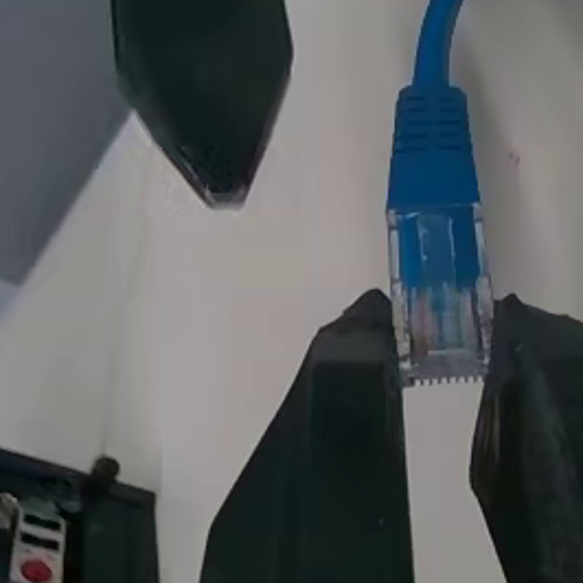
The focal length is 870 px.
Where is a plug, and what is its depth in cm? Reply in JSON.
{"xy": [443, 301], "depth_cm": 9.1}
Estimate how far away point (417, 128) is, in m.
0.11
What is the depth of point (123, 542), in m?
0.28
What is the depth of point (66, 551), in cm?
26.2
